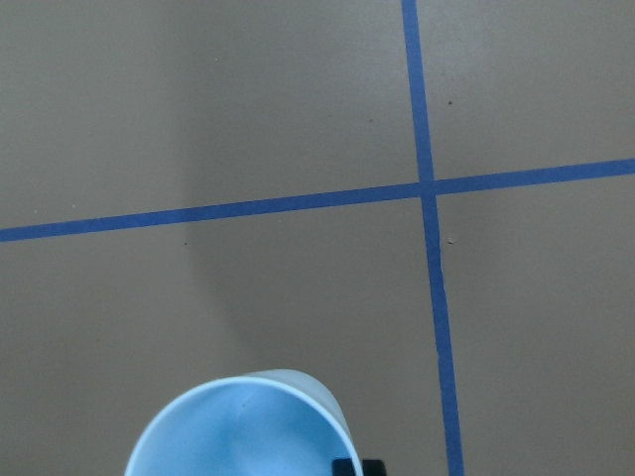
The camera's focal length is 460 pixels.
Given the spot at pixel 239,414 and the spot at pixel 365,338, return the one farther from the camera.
the spot at pixel 365,338
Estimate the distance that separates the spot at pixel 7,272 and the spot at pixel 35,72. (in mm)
158 millimetres
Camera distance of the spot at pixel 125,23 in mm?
349 millimetres
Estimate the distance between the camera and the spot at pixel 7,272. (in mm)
355 millimetres
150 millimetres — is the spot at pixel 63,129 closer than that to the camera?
no
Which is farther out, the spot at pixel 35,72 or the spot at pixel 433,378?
the spot at pixel 35,72
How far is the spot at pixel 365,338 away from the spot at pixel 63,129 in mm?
278 millimetres
